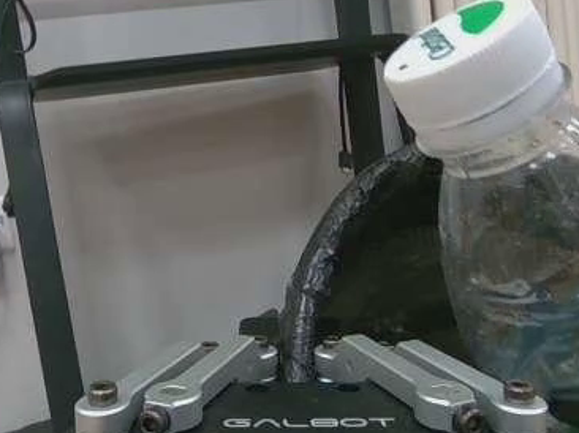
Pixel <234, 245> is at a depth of 88.9 centimetres.
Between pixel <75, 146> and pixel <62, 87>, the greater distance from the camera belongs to pixel <75, 146>.
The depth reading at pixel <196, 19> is 81.1 centimetres.
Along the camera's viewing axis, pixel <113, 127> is 79.1 centimetres out.
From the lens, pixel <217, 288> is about 88.9 centimetres away.
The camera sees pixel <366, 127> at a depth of 83.8 centimetres.
